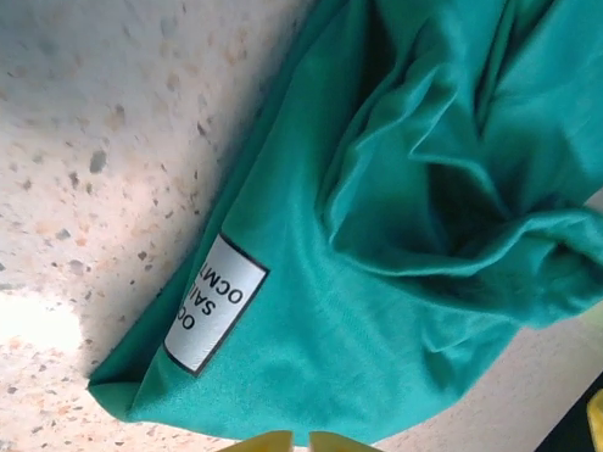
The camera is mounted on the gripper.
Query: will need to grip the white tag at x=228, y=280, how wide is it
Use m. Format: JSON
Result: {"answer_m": 0.015}
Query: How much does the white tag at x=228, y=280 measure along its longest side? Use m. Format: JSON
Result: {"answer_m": 0.034}
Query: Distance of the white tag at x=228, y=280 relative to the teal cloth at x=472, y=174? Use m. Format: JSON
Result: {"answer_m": 0.083}
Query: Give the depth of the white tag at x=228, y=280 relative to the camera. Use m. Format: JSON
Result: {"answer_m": 0.126}
